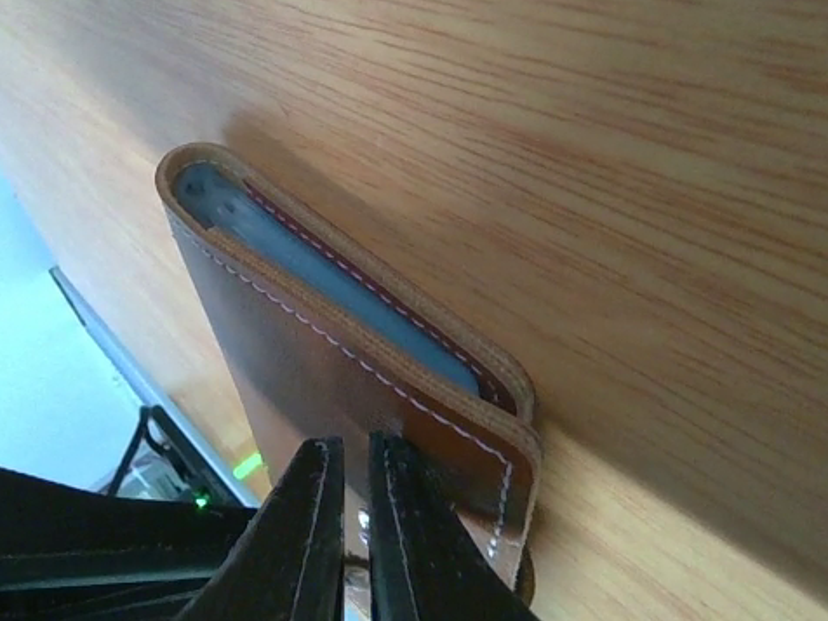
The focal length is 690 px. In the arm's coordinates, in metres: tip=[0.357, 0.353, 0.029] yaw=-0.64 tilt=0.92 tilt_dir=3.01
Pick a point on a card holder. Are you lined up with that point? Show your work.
Card holder: pixel (336, 348)
Going straight down, the gripper lands at: (386, 448)
Error right in the picture ≈ -0.010 m
Error up in the picture ≈ 0.014 m
Picture right, in the arm's axes = (cos(yaw), sin(yaw)) = (cos(-0.64), sin(-0.64)) = (0.802, -0.597)
Picture up, in the arm's axes = (-sin(yaw), cos(yaw)) = (0.597, 0.802)
Move = error right * picture right + error up * picture up = -0.010 * (0.802, -0.597) + 0.014 * (0.597, 0.802) = (0.000, 0.017) m
New position = tip + move = (0.357, 0.353) + (0.000, 0.017) = (0.357, 0.370) m
Distance to move = sqrt(0.000^2 + 0.017^2) = 0.017 m
Lined up (within 0.02 m)? 0.017 < 0.02, so yes
